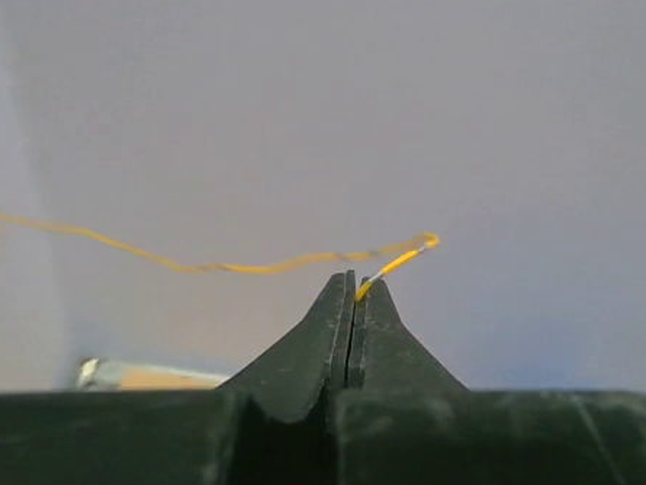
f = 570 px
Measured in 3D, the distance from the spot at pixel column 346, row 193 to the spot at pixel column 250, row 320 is 0.19 m.
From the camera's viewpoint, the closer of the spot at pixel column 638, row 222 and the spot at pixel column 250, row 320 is the spot at pixel column 638, row 222.
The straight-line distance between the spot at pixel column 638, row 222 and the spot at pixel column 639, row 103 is 0.12 m.
